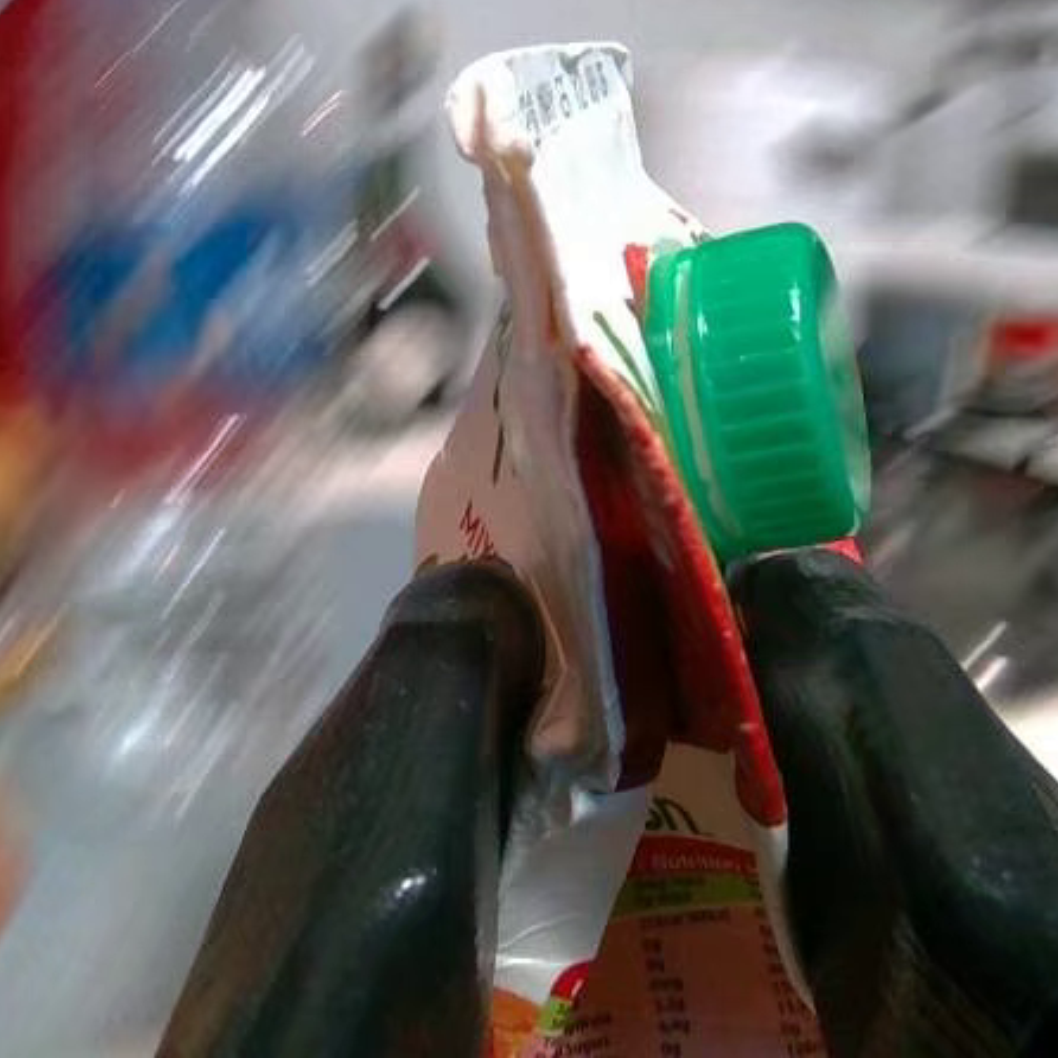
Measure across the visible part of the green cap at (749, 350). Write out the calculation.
Real span ≈ 2.7 cm
Edge pixels: (725, 233), (791, 546)
Span in pixels = √((791 - 725)² + (546 - 233)²) = 320 px
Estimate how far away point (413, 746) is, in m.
0.06
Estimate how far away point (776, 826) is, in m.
0.07
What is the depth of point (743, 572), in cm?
8.0
